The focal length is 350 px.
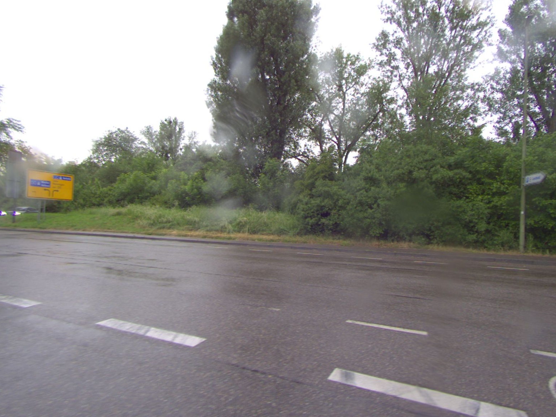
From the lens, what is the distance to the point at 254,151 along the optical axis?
99.0 feet

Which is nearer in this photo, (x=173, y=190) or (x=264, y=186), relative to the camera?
(x=264, y=186)

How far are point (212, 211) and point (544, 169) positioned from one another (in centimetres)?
1553

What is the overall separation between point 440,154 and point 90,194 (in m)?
29.3

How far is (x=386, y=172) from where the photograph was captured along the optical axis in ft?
55.2

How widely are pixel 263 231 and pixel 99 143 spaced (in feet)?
155

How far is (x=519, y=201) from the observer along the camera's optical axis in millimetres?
13343

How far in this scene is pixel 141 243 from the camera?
13.5 m

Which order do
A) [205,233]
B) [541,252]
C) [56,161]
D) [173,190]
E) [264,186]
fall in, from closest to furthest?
[541,252] → [205,233] → [264,186] → [173,190] → [56,161]

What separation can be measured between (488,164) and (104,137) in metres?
53.8

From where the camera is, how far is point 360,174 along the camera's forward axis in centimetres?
1674

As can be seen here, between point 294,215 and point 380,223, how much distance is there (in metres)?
4.29

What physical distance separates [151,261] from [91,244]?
5.20 metres

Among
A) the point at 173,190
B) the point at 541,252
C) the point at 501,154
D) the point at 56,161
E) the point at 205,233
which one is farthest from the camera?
the point at 56,161

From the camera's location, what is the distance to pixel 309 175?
19.5 m

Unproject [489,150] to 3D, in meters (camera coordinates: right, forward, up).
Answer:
(9.08, 15.49, 2.41)

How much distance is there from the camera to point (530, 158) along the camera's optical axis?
1424 cm

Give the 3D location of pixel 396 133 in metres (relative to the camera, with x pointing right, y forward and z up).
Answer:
(6.43, 19.42, 3.91)

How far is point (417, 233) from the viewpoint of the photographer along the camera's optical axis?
14.7 meters

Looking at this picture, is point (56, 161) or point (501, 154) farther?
point (56, 161)

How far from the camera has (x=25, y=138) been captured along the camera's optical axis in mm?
40110

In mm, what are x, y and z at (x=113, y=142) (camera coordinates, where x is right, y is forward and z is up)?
(-25408, 53879, 9772)

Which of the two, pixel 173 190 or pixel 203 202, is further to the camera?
pixel 173 190
